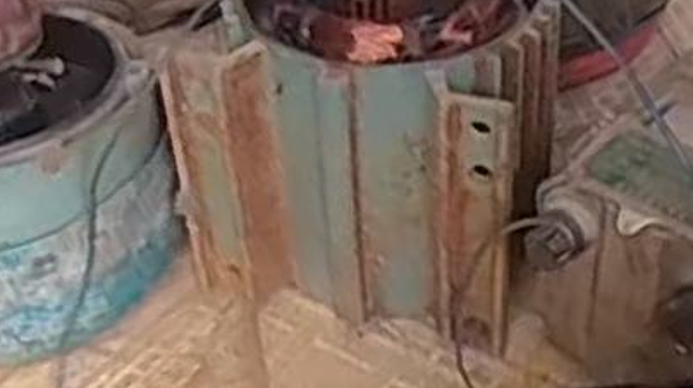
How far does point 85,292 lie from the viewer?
62.2 centimetres

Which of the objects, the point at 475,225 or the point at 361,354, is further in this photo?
the point at 361,354

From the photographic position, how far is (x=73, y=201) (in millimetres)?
590

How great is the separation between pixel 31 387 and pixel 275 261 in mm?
140

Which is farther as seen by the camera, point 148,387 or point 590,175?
point 148,387

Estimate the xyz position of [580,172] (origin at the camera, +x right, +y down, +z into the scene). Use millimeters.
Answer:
(99, -9, 521)

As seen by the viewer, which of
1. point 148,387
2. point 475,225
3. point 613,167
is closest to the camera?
point 613,167

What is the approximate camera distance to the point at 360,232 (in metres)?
0.614

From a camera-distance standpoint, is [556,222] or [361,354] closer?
[556,222]

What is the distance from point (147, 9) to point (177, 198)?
0.907ft

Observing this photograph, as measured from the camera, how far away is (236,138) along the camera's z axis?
0.601 metres

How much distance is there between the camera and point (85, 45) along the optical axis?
0.685 meters

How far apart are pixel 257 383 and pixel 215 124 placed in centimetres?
13.4

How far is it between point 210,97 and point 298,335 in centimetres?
14.3

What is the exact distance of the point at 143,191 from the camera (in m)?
0.627

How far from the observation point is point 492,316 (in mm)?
608

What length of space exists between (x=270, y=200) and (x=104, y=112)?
0.093 m

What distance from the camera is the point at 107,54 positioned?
0.691m

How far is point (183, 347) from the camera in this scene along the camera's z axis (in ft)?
2.148

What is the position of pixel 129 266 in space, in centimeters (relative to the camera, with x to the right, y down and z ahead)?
(-11.0, 3.7, 63.7)

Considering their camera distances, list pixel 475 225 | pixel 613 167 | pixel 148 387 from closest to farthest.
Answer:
1. pixel 613 167
2. pixel 475 225
3. pixel 148 387

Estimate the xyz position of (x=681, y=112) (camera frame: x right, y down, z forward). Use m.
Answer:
(0.153, -0.037, 0.564)

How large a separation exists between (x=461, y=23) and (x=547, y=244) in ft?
0.382
